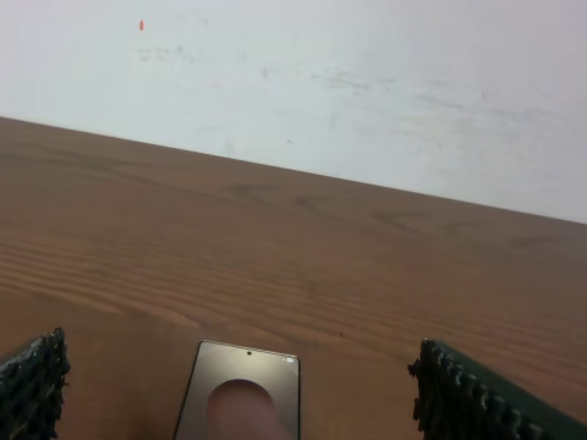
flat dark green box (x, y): can't see any flat dark green box
